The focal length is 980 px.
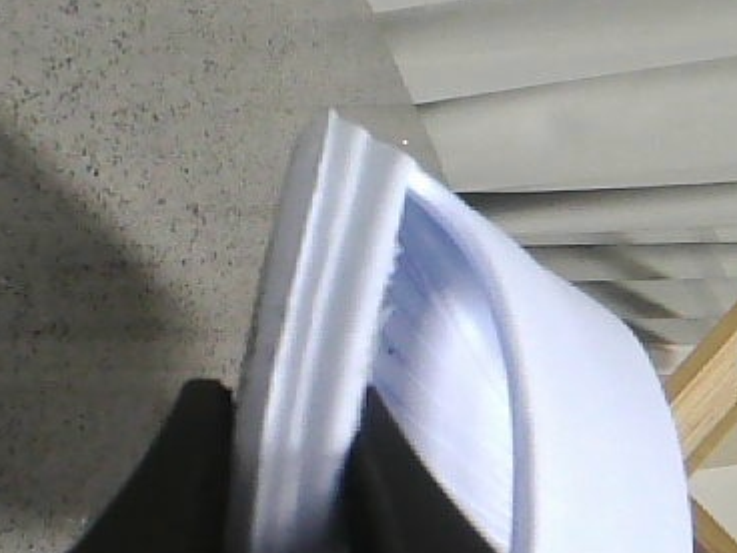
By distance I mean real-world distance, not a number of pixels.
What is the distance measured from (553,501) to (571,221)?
2.953ft

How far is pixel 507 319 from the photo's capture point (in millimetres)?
139

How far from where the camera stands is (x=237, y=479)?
0.317ft

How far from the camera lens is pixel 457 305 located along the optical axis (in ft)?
0.52

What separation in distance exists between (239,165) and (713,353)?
64.4cm

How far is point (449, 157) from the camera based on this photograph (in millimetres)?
856

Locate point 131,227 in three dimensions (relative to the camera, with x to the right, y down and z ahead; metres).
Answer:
(-0.082, -0.017, 0.336)

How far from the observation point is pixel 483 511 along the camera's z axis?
0.16 metres

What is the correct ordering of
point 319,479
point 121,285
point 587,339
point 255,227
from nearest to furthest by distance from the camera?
point 319,479 → point 587,339 → point 121,285 → point 255,227

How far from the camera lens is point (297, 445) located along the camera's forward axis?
9.5cm

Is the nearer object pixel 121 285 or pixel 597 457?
pixel 597 457

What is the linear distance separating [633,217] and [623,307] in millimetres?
246

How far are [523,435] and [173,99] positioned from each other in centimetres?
26.9

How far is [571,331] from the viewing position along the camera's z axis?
0.15 meters

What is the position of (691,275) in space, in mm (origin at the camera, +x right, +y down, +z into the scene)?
(348, -4, 1115)

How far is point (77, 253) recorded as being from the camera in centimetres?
30.3

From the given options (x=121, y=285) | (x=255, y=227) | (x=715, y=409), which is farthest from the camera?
(x=715, y=409)

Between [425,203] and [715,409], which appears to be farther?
[715,409]

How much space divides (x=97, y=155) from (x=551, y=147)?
575 mm

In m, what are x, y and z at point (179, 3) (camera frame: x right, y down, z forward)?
(-0.073, -0.106, 0.372)

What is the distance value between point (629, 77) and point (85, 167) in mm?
564

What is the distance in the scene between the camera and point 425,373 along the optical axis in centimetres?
15.7

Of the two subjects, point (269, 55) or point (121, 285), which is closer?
point (121, 285)
